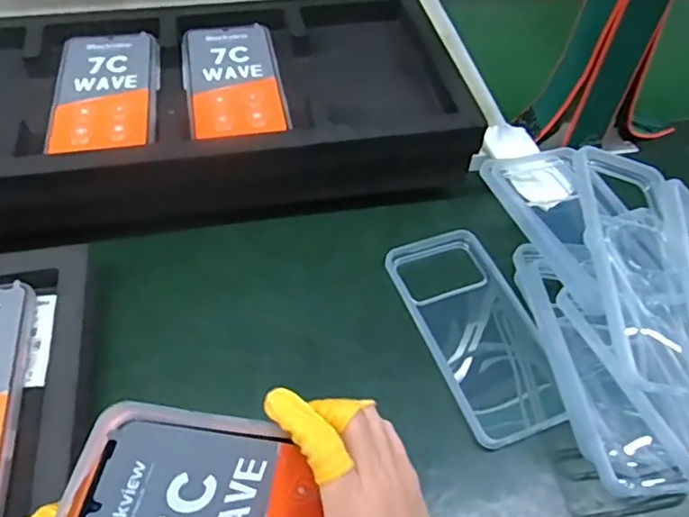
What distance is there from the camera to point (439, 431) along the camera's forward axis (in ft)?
1.261

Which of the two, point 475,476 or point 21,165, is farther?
point 21,165

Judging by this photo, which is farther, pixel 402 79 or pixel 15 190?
pixel 402 79

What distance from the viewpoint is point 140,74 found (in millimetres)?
489

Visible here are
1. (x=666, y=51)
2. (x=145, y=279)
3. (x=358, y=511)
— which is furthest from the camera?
(x=666, y=51)

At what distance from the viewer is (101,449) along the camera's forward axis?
0.223 m

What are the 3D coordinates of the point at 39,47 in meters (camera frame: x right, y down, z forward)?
(-0.264, -0.183, 0.499)

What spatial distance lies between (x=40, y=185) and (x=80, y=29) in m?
0.196

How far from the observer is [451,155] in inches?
18.51

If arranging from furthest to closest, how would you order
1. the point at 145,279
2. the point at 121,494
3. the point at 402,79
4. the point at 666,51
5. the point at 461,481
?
the point at 666,51 > the point at 402,79 > the point at 145,279 > the point at 461,481 > the point at 121,494

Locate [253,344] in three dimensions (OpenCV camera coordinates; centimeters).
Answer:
(-6.5, 6.2, 41.2)

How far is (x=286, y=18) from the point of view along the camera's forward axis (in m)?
0.551

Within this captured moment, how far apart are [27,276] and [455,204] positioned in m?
0.344

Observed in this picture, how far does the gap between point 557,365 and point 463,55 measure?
14.39 inches

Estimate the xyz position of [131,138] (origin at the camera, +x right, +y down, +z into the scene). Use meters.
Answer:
(-0.163, -0.092, 0.440)

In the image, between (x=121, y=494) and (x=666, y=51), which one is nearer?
(x=121, y=494)

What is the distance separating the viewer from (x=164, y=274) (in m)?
0.448

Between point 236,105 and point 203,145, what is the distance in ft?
0.198

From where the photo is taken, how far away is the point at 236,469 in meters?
0.264

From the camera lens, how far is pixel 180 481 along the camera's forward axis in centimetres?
24.6

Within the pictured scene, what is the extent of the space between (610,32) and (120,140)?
0.388 m

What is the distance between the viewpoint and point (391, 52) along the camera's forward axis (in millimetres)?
529

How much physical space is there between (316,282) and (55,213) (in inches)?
8.01
